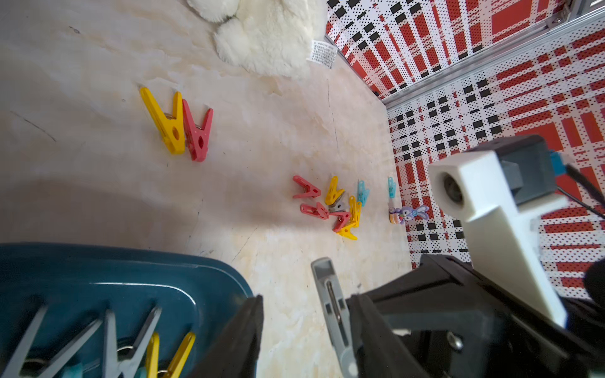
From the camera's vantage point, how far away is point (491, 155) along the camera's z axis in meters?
0.103

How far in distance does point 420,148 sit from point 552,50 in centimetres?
36.1

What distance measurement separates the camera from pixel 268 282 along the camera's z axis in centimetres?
24.3

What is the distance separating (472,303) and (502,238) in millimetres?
35

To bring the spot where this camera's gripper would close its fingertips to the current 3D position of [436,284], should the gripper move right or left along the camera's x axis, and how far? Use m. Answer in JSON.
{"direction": "right", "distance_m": 0.081}

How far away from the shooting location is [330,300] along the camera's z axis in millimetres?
117

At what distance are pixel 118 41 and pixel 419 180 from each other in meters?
0.754

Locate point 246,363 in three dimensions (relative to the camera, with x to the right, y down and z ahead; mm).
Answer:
(-22, 61, 78)

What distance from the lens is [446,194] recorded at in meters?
0.127

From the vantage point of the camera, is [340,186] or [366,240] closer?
[340,186]

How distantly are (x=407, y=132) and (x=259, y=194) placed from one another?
666 millimetres

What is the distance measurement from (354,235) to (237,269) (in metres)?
0.253

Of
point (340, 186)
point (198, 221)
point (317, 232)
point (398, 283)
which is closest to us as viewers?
point (398, 283)

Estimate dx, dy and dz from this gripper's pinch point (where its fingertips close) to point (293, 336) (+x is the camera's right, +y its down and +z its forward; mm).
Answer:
(-15, 117, 159)

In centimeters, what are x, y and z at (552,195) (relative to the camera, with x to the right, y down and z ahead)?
(11.8, 0.4, 10.1)

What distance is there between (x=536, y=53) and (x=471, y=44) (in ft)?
0.500

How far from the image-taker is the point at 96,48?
165mm

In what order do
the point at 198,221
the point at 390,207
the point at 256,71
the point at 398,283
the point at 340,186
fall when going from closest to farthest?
the point at 398,283, the point at 198,221, the point at 256,71, the point at 340,186, the point at 390,207

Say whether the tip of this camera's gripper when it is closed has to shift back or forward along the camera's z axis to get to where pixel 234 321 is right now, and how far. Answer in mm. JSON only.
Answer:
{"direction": "back", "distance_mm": 18}

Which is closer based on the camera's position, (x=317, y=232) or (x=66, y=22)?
(x=66, y=22)

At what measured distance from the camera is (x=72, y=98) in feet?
0.491

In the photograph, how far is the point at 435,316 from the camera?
109mm

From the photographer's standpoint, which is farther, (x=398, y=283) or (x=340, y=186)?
(x=340, y=186)

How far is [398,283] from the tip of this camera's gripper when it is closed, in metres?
0.075

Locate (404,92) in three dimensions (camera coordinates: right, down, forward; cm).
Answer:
(34.3, -30.7, 73.6)

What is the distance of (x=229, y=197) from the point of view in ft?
0.741

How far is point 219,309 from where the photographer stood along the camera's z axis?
0.561 feet
